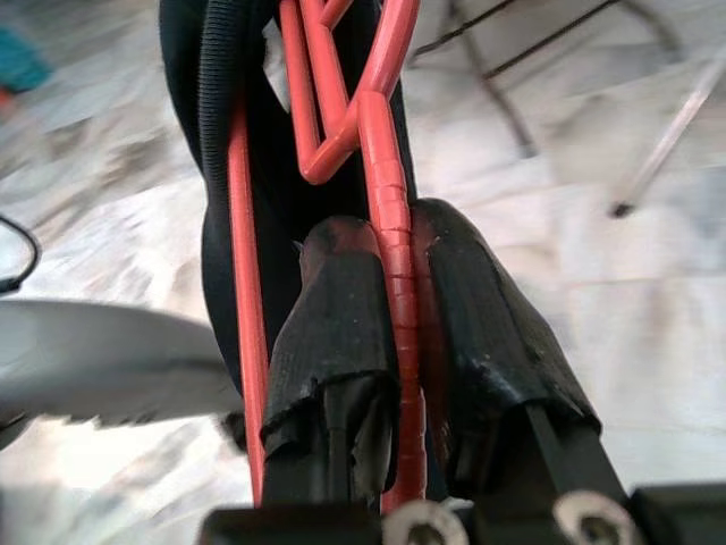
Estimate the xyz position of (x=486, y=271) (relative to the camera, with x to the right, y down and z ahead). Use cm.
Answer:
(1.8, 0.1, 6.6)

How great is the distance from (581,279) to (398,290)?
0.93 metres

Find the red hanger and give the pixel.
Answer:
[393,215]

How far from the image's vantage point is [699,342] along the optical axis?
78.8cm

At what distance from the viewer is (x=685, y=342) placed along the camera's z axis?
2.607 ft

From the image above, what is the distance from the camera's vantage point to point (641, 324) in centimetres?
83.0

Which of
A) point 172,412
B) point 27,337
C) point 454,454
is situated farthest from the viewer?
point 172,412

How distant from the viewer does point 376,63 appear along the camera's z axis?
0.283 feet

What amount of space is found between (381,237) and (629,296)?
0.93 metres

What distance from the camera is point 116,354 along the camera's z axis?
31.0cm

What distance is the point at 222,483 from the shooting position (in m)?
0.95

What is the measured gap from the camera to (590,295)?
2.885 ft

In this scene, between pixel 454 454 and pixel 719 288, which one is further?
pixel 719 288

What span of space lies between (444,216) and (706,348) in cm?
92.3

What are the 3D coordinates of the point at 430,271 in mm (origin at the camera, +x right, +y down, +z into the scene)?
(10, 1, 69)

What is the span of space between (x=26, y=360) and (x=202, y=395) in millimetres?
131

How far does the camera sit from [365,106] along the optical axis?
86mm

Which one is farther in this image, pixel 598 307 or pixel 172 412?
pixel 598 307
